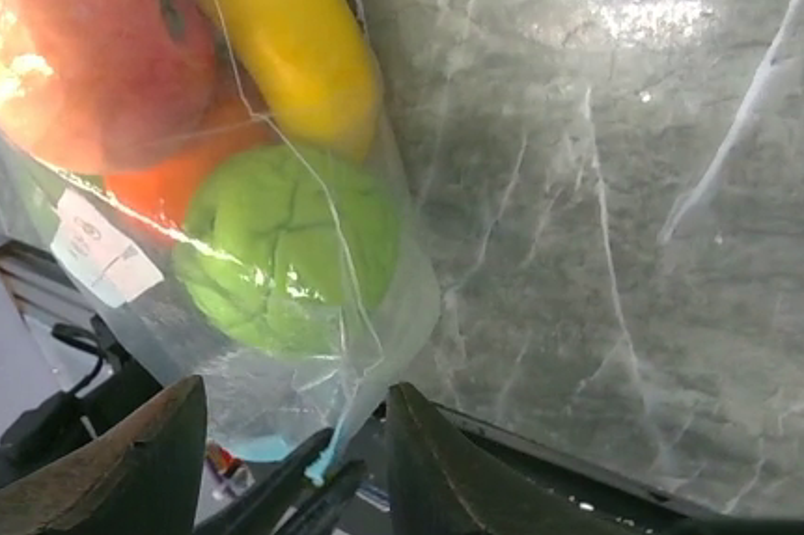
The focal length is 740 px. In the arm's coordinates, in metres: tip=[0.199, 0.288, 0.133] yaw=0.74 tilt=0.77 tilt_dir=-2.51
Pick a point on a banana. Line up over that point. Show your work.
Banana: at (267, 2)
Spot straight below the gripper: (593, 152)
Gap right in the image: about -0.082 m
Gap up in the image: about 0.034 m
Image right, in the arm's axes = (cos(yaw), sin(yaw)) = (cos(0.74), sin(0.74)) = (0.738, 0.674)
Image up, in the arm's axes = (-sin(yaw), cos(yaw)) = (-0.674, 0.738)
Move = gap right * image right + gap up * image up = -0.082 * (0.738, 0.674) + 0.034 * (-0.674, 0.738) = (-0.083, -0.030) m
Target = tip + move = (0.199, 0.288) + (-0.083, -0.030) = (0.116, 0.258) m
Distance to move = sqrt((-0.083)^2 + (-0.030)^2) = 0.088 m
Lined up before the move (within 0.02 m)? 0.088 >= 0.02, so no
